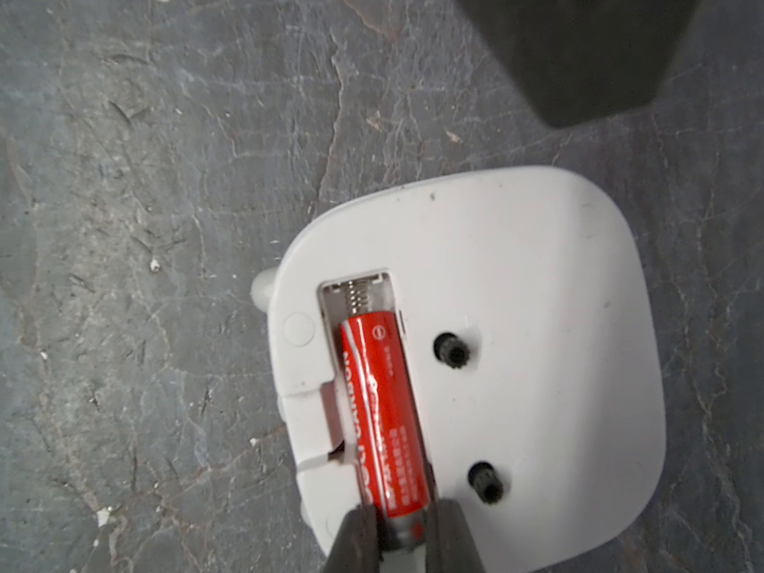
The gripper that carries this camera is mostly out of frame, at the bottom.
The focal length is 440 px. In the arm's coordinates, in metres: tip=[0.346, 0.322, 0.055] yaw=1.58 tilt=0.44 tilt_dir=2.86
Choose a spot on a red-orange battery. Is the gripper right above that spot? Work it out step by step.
Red-orange battery: at (381, 403)
Going straight down, the gripper lands at: (403, 540)
Offset right in the image ≈ -0.005 m
Offset up in the image ≈ 0.027 m
Image right, in the arm's axes = (cos(yaw), sin(yaw)) = (cos(1.58), sin(1.58)) = (-0.009, 1.000)
Image up, in the arm's axes = (-sin(yaw), cos(yaw)) = (-1.000, -0.009)
Move = offset right × image right + offset up × image up = -0.005 × (-0.009, 1.000) + 0.027 × (-1.000, -0.009) = (-0.027, -0.005) m
New position = tip + move = (0.346, 0.322) + (-0.027, -0.005) = (0.319, 0.317) m
Length of the move = √((-0.027)² + (-0.005)²) = 0.027 m
Lined up (within 0.02 m)? 0.027 ≥ 0.02, so no
